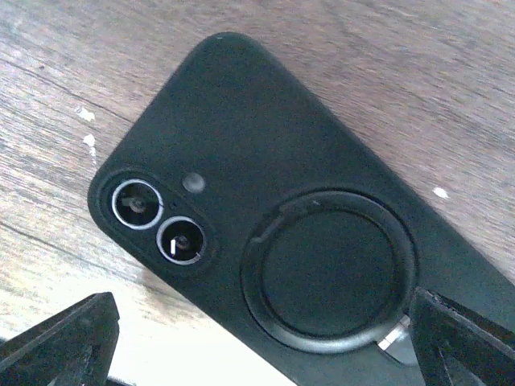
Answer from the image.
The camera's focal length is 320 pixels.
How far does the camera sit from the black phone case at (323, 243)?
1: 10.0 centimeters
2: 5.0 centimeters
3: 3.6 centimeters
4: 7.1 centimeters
1
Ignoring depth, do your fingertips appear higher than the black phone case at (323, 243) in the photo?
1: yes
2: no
2
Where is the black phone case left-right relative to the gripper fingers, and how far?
right: 1.9 centimeters
